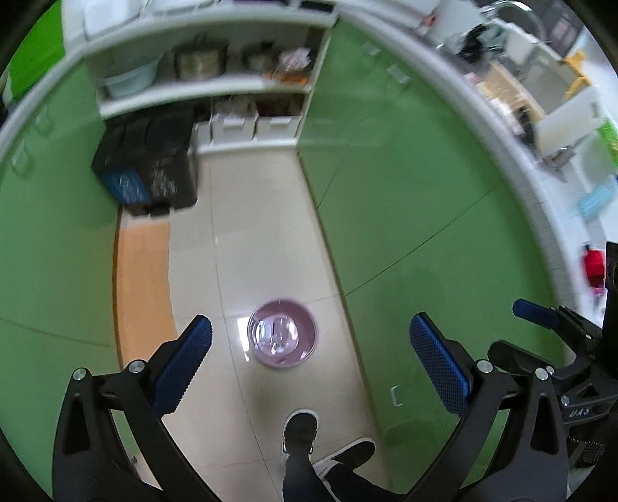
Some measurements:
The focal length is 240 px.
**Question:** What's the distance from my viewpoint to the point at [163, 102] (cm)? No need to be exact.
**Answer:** 74 cm

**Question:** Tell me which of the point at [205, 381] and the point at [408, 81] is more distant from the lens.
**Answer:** the point at [205, 381]

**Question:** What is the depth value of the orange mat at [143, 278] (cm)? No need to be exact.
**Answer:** 81 cm

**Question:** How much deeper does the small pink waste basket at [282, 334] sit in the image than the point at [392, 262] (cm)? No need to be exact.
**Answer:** 22 cm

